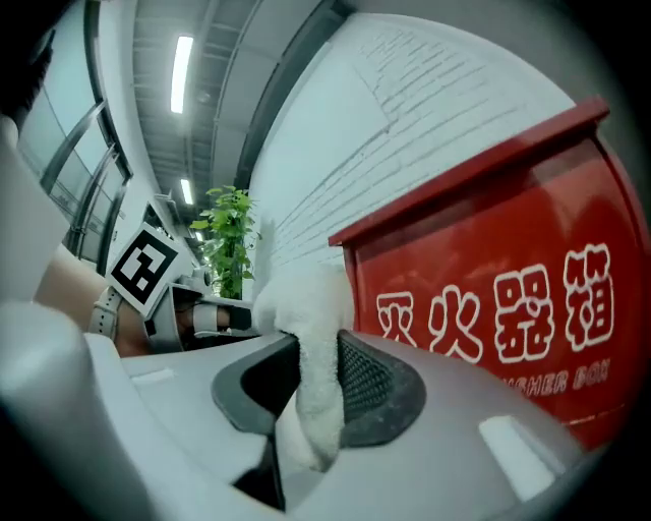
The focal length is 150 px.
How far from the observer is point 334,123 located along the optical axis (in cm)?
66.4

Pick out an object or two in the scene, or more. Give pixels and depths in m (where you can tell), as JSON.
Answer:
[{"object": "box", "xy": [510, 305]}, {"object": "cloth", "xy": [308, 341], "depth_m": 0.084}]

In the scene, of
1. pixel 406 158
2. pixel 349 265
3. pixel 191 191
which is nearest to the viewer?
pixel 349 265

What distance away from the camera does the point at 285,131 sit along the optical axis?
138.1cm

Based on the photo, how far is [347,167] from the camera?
0.572 meters

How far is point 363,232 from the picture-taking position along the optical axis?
19.0cm

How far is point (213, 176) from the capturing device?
2.726m

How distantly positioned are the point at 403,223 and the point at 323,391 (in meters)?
0.169

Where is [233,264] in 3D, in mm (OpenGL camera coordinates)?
(-744, -84, -1160)

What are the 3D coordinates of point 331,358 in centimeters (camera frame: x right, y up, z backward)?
(0.5, -6.5, -8.5)

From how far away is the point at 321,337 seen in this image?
8.5cm

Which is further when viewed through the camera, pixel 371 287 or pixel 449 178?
pixel 371 287

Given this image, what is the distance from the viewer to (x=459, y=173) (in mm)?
99

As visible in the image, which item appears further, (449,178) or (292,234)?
(292,234)

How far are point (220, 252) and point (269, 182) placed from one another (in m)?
0.976

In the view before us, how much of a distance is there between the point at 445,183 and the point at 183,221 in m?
6.494

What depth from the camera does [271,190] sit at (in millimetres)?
1476

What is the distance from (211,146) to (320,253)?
3429mm
